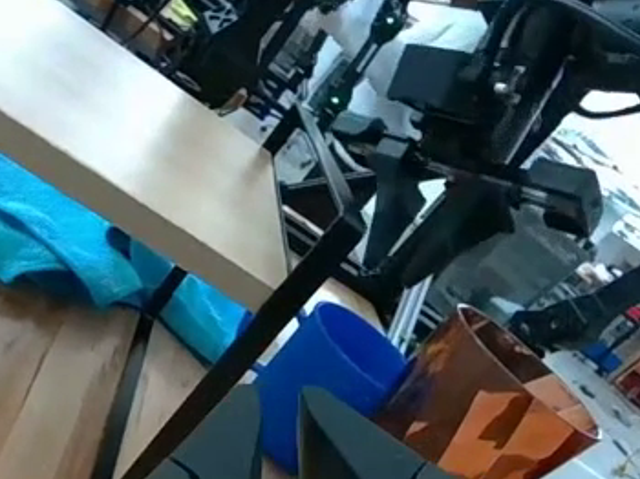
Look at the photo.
The blue mug near (337, 355) is out of line with the gripper, and to fix that it must be moved in the image to the left.
Looking at the image, the blue cloth near (41, 242) is positioned relative to the blue mug near (337, 355) in this vertical direction: up.
In this photo, the way the blue mug near (337, 355) must go, left or right, to reach the blue cloth near (41, 242) is left.
